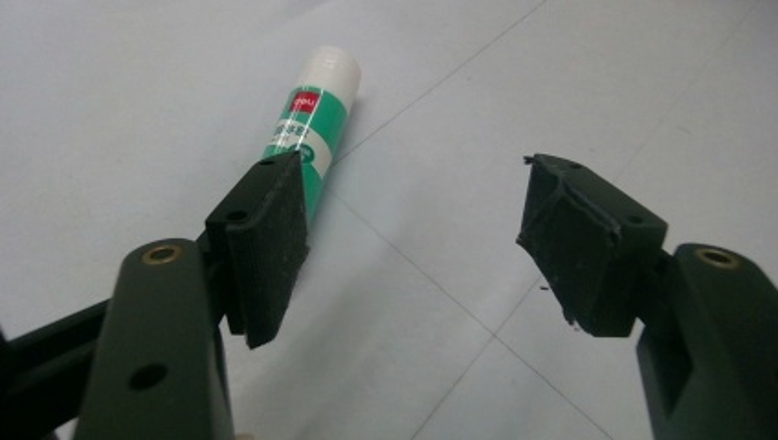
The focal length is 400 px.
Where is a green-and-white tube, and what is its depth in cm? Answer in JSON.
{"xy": [309, 129], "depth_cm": 14.7}
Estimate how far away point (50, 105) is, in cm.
17.5
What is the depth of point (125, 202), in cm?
15.5
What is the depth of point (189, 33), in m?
0.203
